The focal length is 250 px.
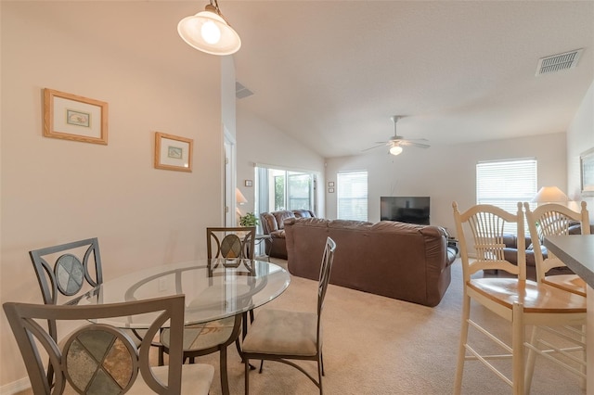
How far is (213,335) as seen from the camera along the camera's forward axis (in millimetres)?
1493

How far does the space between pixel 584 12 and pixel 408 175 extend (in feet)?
13.4

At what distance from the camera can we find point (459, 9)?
230cm

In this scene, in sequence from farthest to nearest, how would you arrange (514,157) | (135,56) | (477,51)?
(514,157)
(477,51)
(135,56)

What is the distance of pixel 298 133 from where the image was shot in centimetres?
600

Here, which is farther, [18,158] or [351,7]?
[351,7]

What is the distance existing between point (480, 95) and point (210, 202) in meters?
4.00

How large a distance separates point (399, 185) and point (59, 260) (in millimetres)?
6241

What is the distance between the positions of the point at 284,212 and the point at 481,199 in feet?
13.8

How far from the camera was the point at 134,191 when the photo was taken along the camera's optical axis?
221 centimetres

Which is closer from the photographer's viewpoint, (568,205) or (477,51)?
(477,51)

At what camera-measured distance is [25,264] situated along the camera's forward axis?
65.1 inches

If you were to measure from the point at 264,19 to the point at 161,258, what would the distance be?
8.81 feet

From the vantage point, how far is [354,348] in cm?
201

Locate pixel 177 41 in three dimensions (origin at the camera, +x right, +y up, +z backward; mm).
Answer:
(-1189, 1559, -2506)

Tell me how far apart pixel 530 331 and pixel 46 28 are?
4.47 metres

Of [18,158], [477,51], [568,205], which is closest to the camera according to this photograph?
[18,158]

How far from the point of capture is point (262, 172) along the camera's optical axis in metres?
6.79

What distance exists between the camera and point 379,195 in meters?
6.57

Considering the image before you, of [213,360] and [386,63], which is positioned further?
[386,63]

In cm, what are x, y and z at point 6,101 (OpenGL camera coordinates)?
(-184, 61, -159)

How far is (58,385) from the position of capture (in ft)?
2.52

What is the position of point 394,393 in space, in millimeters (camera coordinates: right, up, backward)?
(603, -1210, -1549)
